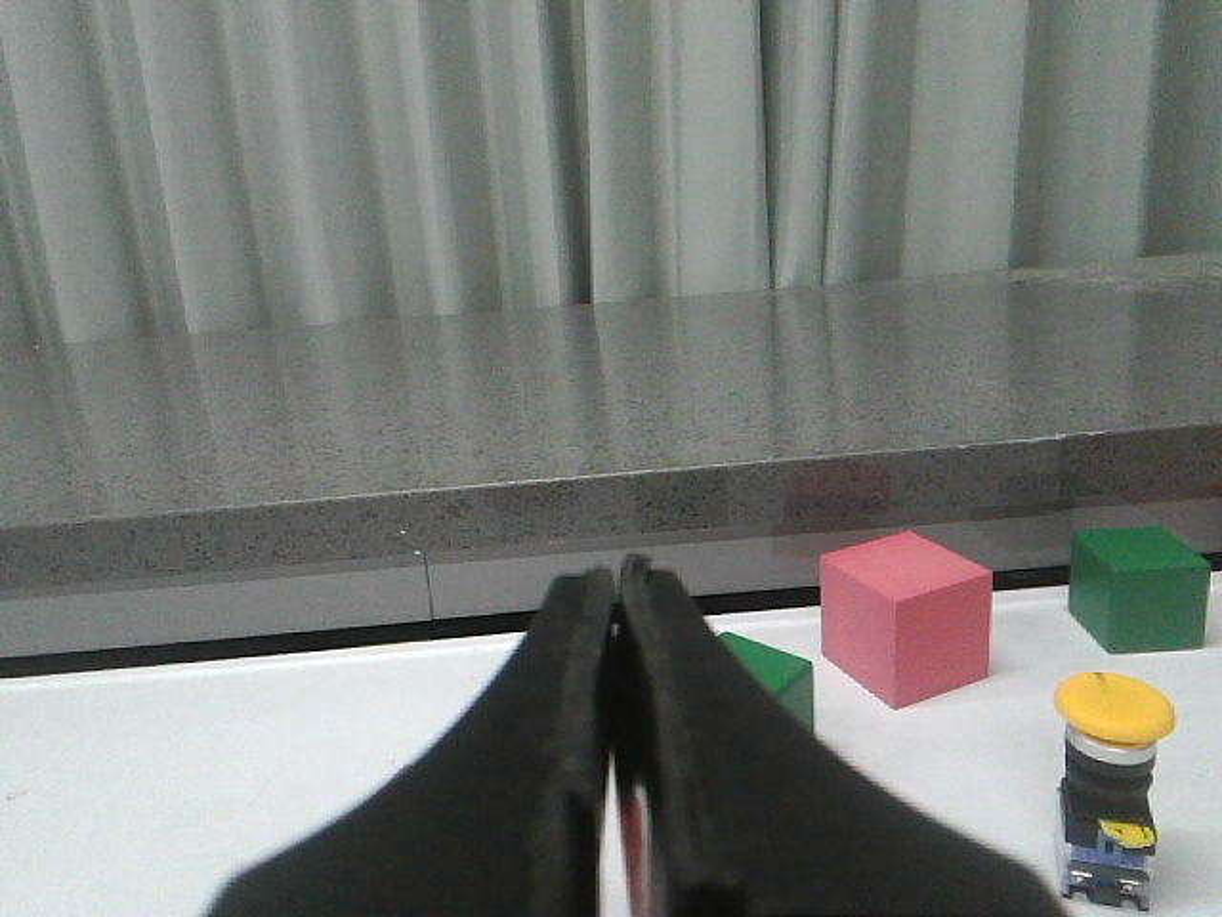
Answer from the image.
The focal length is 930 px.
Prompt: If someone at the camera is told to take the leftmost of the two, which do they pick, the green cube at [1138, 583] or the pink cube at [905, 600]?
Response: the pink cube

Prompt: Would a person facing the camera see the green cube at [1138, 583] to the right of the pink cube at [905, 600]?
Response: no

